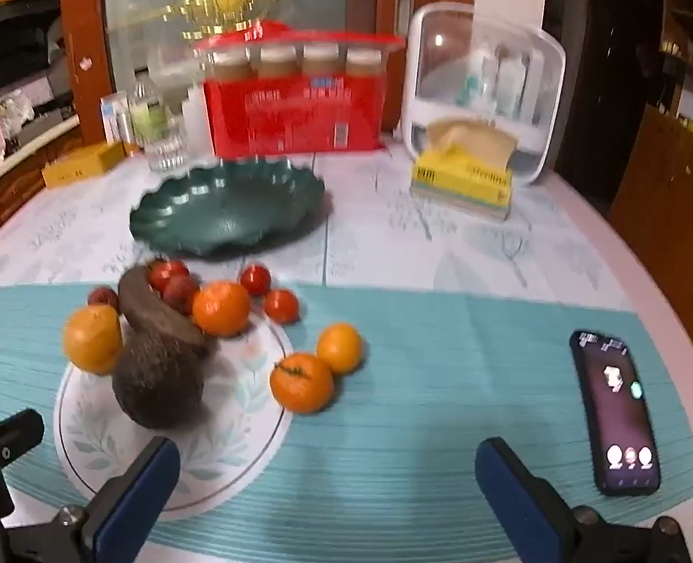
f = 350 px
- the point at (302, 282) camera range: 314 millimeters
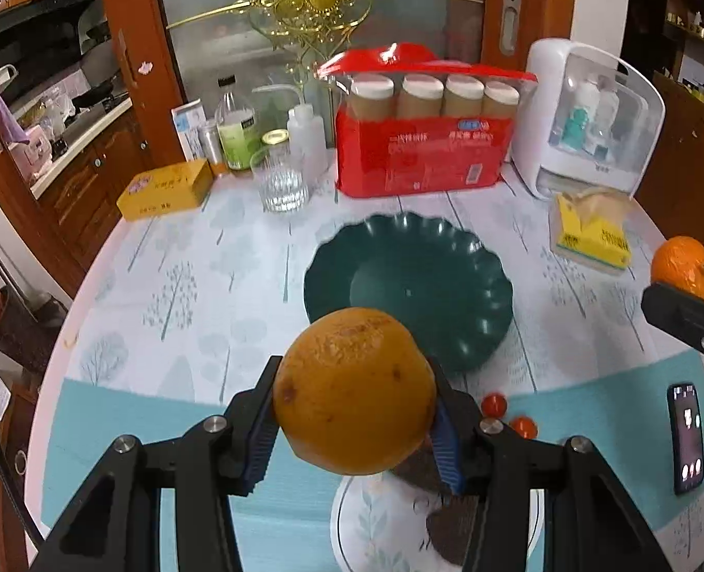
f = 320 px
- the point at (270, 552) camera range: 203 millimeters
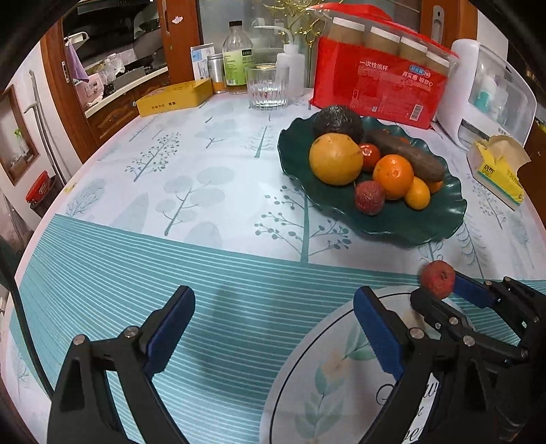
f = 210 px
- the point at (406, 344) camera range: 61 millimeters
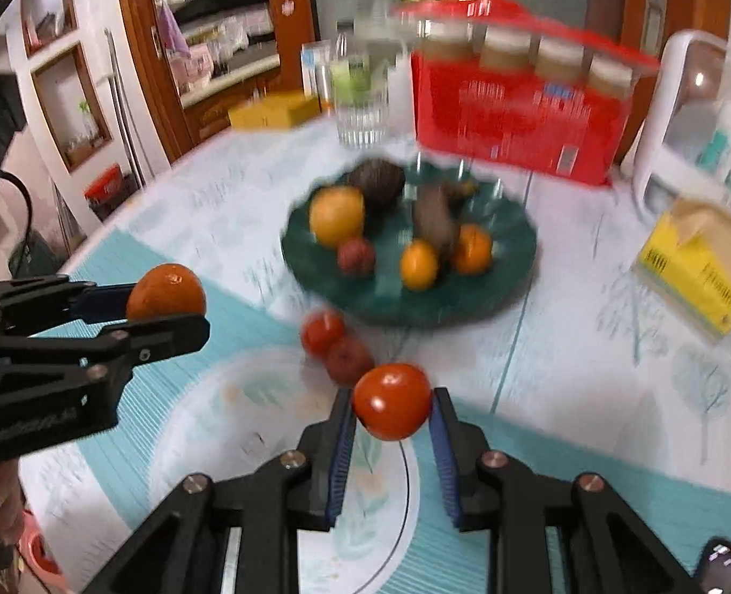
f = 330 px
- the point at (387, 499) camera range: 172 millimeters
